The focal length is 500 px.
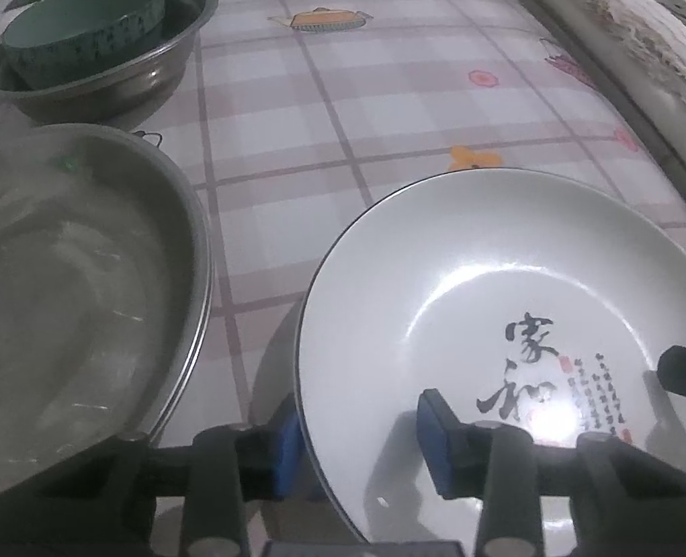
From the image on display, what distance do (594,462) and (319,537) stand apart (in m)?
0.105

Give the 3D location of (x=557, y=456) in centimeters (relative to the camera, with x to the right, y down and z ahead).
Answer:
(4.2, 3.5, 8.8)

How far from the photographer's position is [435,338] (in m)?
0.185

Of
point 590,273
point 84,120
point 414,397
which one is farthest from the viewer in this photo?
point 84,120

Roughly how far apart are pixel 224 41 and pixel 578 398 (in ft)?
1.071

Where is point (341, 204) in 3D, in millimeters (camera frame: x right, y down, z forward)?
(-1, -35, 237)

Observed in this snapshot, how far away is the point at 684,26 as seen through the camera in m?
0.328

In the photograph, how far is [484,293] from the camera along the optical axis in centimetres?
19.6

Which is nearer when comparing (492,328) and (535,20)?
(492,328)

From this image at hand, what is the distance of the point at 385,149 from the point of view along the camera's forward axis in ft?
0.862

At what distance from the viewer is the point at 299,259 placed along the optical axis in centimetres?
21.8

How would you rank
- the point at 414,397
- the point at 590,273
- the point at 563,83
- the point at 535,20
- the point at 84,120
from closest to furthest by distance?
the point at 414,397 → the point at 590,273 → the point at 84,120 → the point at 563,83 → the point at 535,20

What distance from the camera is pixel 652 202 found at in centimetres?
25.6

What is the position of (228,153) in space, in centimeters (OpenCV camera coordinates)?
(-6.2, -6.7, 25.7)

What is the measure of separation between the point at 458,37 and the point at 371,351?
291 millimetres

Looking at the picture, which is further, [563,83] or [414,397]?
[563,83]

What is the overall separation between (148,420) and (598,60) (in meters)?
0.439

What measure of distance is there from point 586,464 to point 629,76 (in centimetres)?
38.2

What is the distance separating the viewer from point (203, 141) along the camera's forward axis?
0.263 metres

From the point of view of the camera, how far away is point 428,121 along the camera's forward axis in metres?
0.280

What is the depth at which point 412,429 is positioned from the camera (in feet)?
0.535

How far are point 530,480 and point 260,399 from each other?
0.122 meters

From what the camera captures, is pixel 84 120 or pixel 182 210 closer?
pixel 182 210
